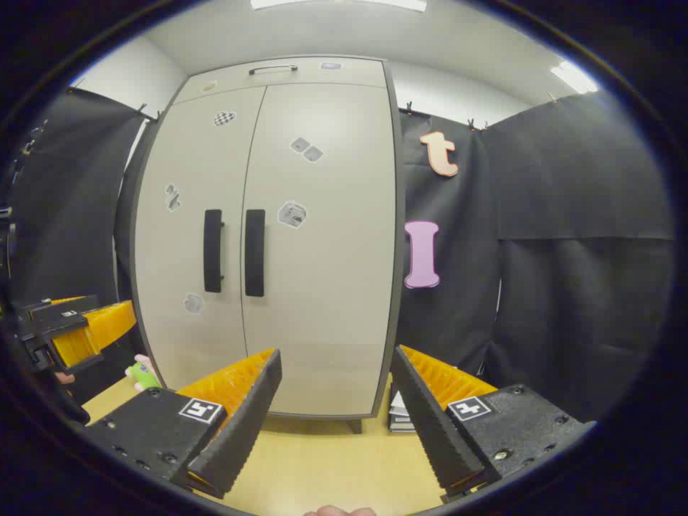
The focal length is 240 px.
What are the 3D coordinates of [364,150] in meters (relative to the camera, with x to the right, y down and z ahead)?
(0.037, -0.207, 0.353)

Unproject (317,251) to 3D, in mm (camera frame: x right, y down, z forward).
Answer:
(-41, -12, 360)

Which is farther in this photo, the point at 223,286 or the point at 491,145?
the point at 491,145

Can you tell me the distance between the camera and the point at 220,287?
322mm

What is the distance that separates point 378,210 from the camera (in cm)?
36.2

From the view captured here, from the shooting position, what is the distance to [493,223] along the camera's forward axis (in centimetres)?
91.9

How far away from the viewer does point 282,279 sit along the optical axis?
14.16 inches

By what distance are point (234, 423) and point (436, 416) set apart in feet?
0.267

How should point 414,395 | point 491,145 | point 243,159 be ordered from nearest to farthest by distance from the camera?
point 414,395 < point 243,159 < point 491,145

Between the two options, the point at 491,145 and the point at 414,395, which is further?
the point at 491,145

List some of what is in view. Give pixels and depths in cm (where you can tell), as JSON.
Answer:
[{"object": "shoe cabinet", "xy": [322, 343], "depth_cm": 37.7}, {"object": "pale wood-grain floor", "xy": [329, 459]}]

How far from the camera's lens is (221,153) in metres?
0.332

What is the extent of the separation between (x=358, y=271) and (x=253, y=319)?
0.203 metres

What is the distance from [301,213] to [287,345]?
25.7 cm

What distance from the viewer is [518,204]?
0.781 meters

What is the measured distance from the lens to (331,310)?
0.372m

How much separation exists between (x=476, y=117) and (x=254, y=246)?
139.8 cm

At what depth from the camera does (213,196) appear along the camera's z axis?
337 mm
